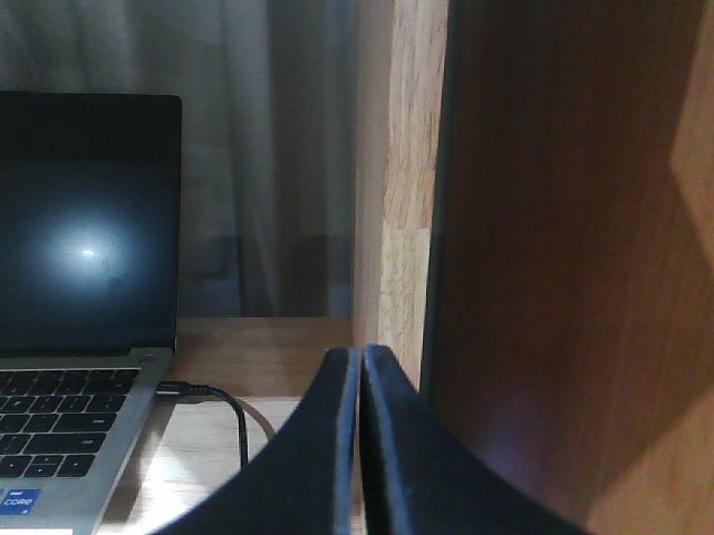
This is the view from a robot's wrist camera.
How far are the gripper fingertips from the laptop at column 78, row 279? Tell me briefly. I estimate 423 millimetres.
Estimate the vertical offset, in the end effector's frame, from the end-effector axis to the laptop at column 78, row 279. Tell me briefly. Go 123 millimetres down.
